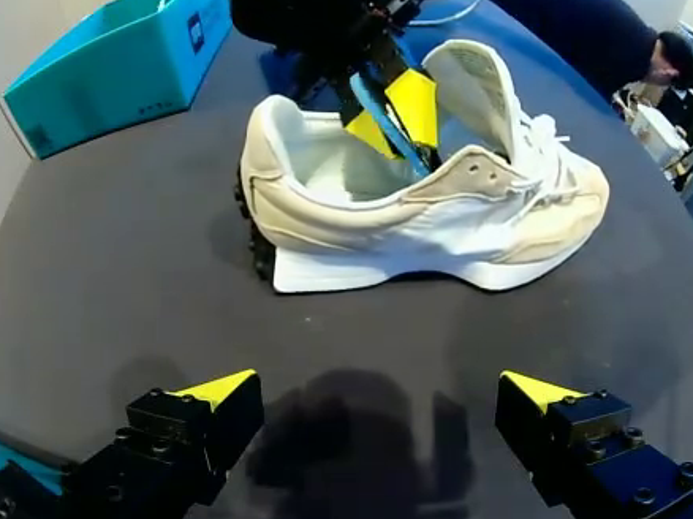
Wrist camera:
| the insole seen at column 386, row 127 z distance from camera | 16 centimetres |
| the shoe seen at column 416, row 201 distance from lens | 16 centimetres |
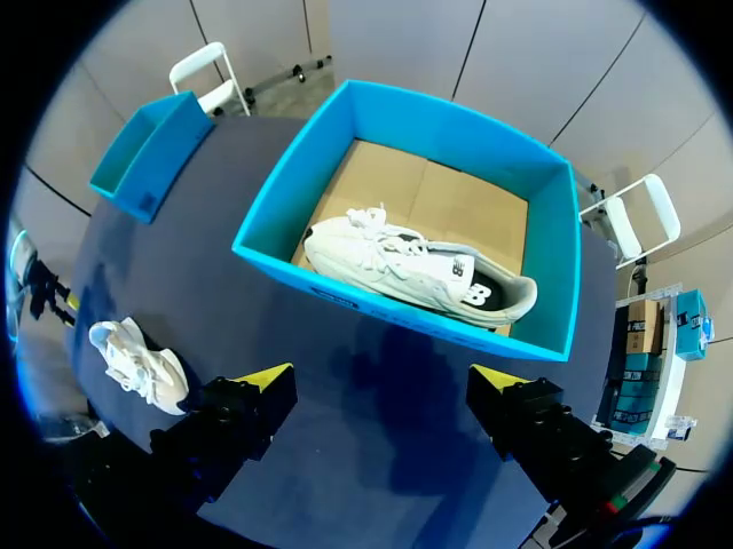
| the boxed shoe seen at column 418, row 269 z distance from camera | 25 centimetres |
| the surface at column 551, row 220 distance from lens | 30 centimetres |
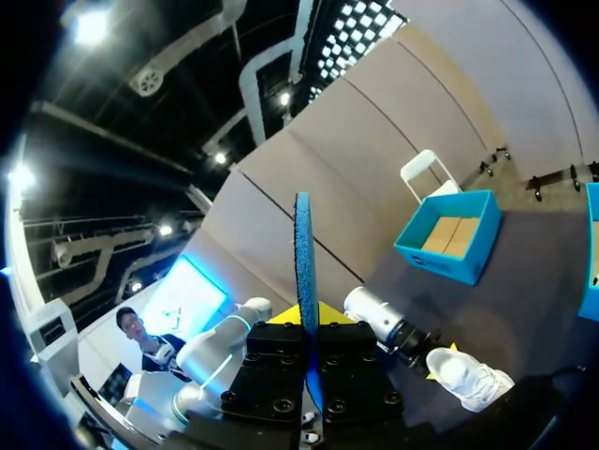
| the surface at column 423, row 261 z distance from camera | 66 centimetres |
| the surface at column 460, row 207 distance from lens | 65 centimetres |
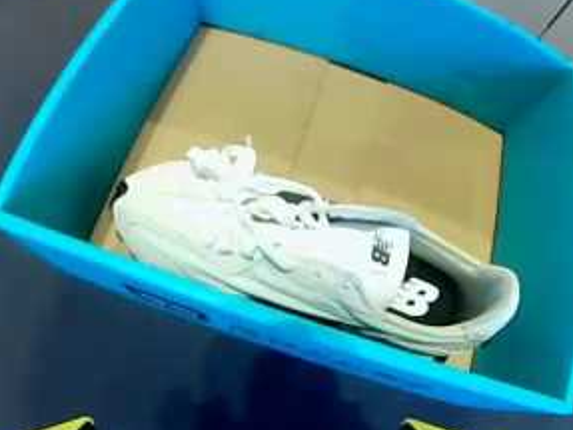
| the shoebox seen at column 64, row 239 z distance from camera | 19 centimetres |
| the surface at column 520, row 279 distance from lens | 32 centimetres |
